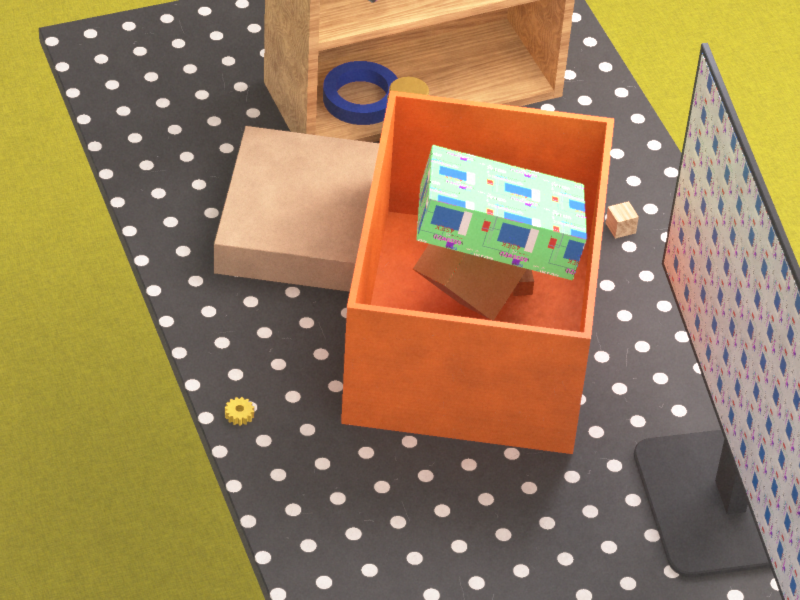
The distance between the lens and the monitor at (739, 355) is two hundred ninety-nine centimetres.
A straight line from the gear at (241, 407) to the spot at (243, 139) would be forty-five centimetres long.
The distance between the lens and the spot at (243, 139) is three hundred fifty centimetres.
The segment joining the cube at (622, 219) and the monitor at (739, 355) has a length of fifty-two centimetres.
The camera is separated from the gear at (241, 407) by three hundred twenty-three centimetres.
